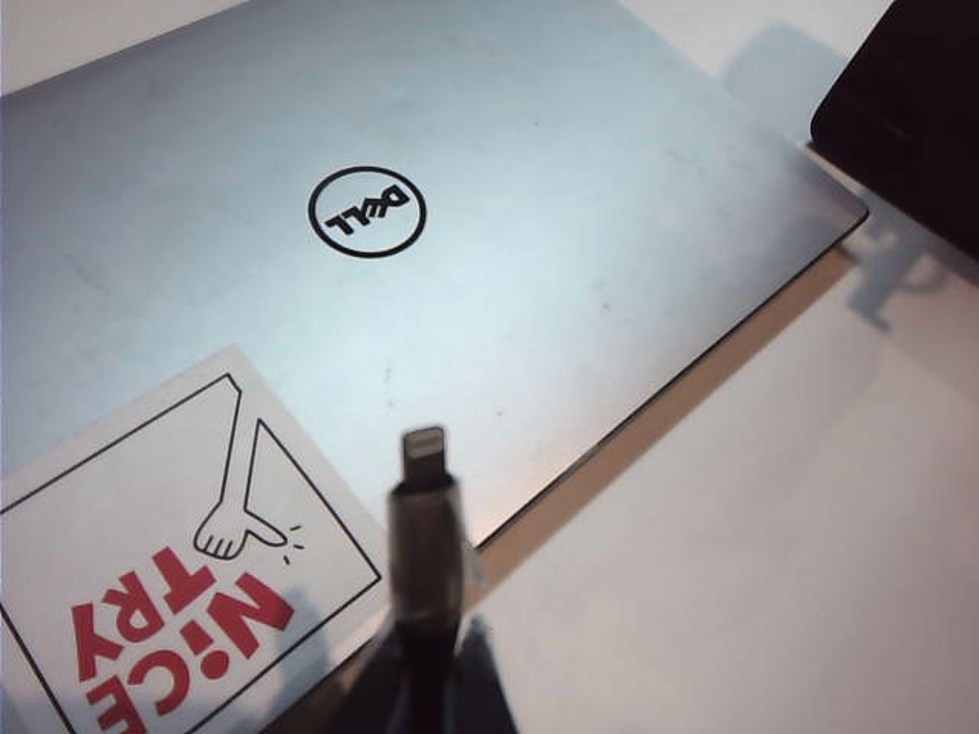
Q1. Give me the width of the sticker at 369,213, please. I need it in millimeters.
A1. ~40 mm.

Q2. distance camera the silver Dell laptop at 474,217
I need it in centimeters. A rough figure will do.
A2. ~25 cm.

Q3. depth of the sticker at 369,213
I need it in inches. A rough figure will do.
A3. ~10 in.

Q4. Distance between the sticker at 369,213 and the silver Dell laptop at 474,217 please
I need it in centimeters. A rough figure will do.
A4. ~4 cm.

